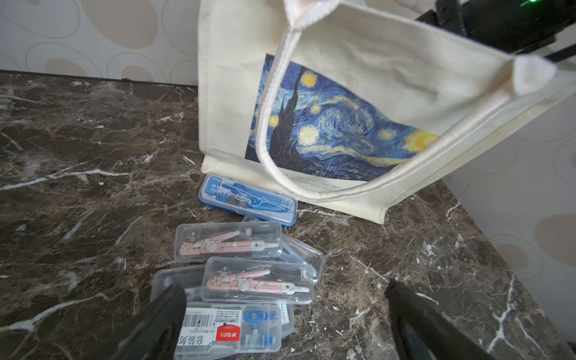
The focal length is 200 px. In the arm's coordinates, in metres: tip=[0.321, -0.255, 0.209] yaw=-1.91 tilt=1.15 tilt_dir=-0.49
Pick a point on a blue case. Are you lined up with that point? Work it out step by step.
Blue case: at (247, 199)
Going straight down, the gripper lands at: (237, 324)
Gap right in the image ≈ -0.004 m
Gap up in the image ≈ 0.159 m
Image right, in the arm's axes = (cos(yaw), sin(yaw)) = (cos(-1.91), sin(-1.91)) = (-0.333, -0.943)
Image up, in the arm's axes = (-sin(yaw), cos(yaw)) = (0.943, -0.333)
Move = gap right × image right + gap up × image up = -0.004 × (-0.333, -0.943) + 0.159 × (0.943, -0.333) = (0.151, -0.049) m
Goal = tip + move = (0.321, -0.255) + (0.151, -0.049) = (0.472, -0.304) m
Distance to move = √(0.151² + (-0.049)²) = 0.159 m
Lined up (within 0.02 m)? 0.159 ≥ 0.02, so no
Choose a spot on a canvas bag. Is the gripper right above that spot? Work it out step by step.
Canvas bag: at (374, 77)
Going straight down, the gripper lands at: (237, 324)
Gap right in the image ≈ 0.076 m
Gap up in the image ≈ 0.169 m
Image right, in the arm's axes = (cos(yaw), sin(yaw)) = (cos(-1.91), sin(-1.91)) = (-0.333, -0.943)
Image up, in the arm's axes = (-sin(yaw), cos(yaw)) = (0.943, -0.333)
Move = gap right × image right + gap up × image up = 0.076 × (-0.333, -0.943) + 0.169 × (0.943, -0.333) = (0.134, -0.128) m
Goal = tip + move = (0.321, -0.255) + (0.134, -0.128) = (0.455, -0.383) m
Distance to move = √(0.134² + (-0.128)²) = 0.185 m
Lined up (within 0.02 m)? 0.185 ≥ 0.02, so no
